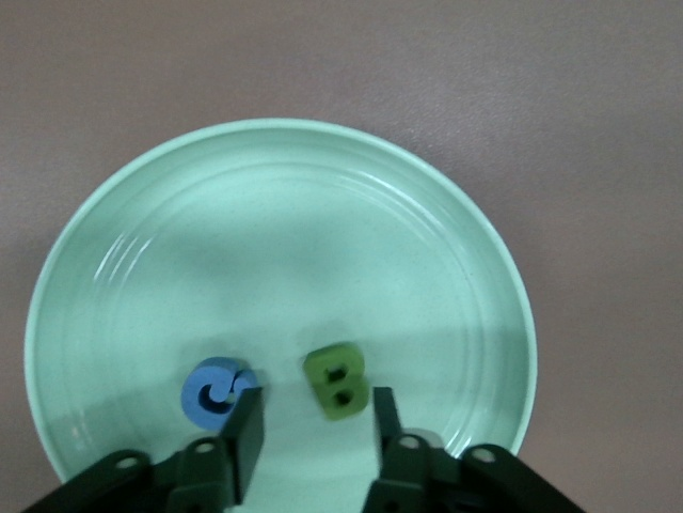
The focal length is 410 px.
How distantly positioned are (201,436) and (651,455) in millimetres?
211

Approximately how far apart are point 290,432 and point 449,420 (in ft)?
0.23

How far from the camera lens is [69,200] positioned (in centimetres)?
17.0

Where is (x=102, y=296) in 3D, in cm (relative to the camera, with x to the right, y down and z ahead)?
(-9.9, 1.6, 16.8)

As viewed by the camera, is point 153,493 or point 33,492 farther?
point 33,492

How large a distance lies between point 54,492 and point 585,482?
0.22 m

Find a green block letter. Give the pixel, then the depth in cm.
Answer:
(337, 382), 17.5 cm

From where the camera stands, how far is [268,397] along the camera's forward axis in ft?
0.60

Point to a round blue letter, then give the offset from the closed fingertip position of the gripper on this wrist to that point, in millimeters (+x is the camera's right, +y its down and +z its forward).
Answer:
(217, 392), offset (-44, -2, 14)

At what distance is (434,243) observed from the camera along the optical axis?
16.6 centimetres

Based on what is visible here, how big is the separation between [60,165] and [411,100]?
0.14m

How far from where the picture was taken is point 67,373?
16.7 centimetres

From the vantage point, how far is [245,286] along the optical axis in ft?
0.57

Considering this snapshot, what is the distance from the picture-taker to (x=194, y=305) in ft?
0.57

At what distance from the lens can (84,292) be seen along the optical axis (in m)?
0.16

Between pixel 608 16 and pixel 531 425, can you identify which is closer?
pixel 608 16

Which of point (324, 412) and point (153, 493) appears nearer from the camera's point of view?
point (153, 493)

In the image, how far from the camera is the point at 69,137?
166mm

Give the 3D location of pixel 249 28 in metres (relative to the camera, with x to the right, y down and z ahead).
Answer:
(-0.037, -0.089, 0.159)
